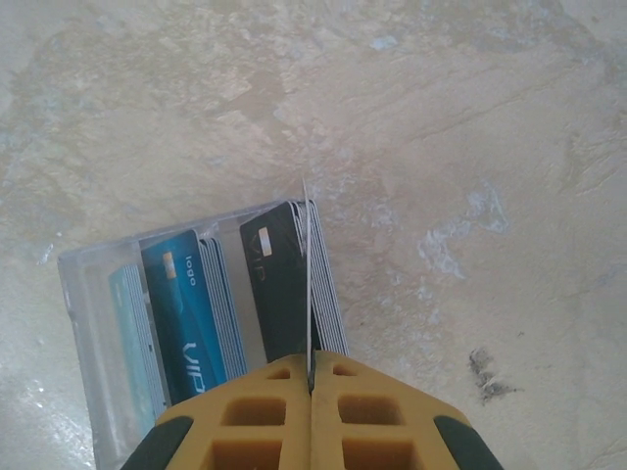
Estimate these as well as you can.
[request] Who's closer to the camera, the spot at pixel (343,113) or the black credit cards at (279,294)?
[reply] It's the black credit cards at (279,294).
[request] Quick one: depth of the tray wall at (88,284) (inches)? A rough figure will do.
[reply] Its depth is about 8 in.
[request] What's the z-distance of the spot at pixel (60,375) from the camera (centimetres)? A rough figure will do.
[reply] 19 cm.
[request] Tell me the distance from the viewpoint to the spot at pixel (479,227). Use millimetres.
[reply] About 219 mm from the camera.
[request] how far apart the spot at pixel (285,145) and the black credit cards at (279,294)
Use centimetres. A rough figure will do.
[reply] 10 cm
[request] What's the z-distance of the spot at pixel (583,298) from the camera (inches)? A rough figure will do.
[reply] It's about 9 in away.
